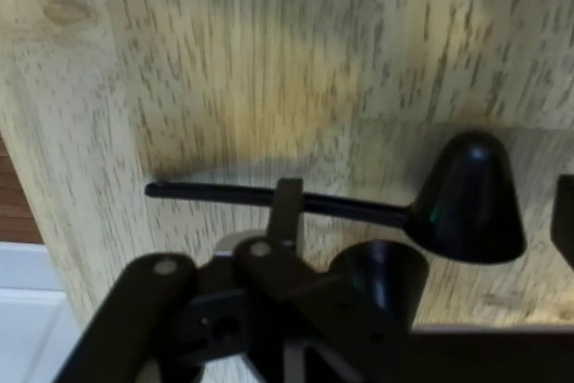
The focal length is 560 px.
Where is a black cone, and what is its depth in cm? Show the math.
Pixel: (464, 223)
Edge pixels: (447, 145), (470, 261)
Size in pixels = √((470 − 447)² + (261 − 145)²) = 118 px
Physical size ≈ 3.4 cm
Depth = focal length × physical size / size in pixels = 560 × 3.4 / 118 = 16.1 cm
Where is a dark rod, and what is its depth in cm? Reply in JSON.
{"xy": [378, 214], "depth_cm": 16.7}
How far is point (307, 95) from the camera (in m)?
0.152
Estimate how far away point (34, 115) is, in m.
0.159
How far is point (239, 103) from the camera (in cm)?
15.4
